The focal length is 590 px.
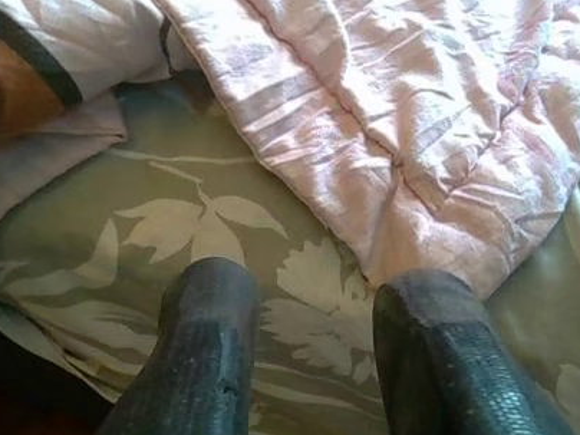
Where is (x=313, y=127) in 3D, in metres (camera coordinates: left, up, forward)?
(-0.012, 0.045, 0.296)

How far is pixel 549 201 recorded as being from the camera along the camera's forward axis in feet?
0.93

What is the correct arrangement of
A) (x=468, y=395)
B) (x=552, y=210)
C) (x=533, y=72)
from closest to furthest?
1. (x=468, y=395)
2. (x=552, y=210)
3. (x=533, y=72)

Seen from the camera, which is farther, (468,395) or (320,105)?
(320,105)

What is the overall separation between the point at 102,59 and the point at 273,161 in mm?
92

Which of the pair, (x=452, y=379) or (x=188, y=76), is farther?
(x=188, y=76)

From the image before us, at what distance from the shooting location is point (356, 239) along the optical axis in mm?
284

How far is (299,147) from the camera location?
0.29 m

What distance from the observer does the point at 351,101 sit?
301 millimetres

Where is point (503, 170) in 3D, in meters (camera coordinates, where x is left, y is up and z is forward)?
(-0.103, 0.022, 0.286)

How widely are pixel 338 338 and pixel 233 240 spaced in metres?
0.08

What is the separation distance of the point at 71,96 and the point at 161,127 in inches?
1.91

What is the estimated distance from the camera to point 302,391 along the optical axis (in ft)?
1.20

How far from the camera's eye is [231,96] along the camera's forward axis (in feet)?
0.94

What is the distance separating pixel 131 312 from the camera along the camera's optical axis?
340mm

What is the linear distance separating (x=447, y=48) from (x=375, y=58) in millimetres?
41

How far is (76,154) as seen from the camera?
29.5cm

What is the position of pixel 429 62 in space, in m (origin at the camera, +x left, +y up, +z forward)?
(-0.074, 0.082, 0.317)

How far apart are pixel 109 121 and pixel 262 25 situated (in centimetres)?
9.2

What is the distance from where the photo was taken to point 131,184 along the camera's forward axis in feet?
0.99

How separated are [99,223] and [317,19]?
15.7cm

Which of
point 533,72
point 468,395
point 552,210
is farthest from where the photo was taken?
point 533,72

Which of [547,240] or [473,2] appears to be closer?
[547,240]
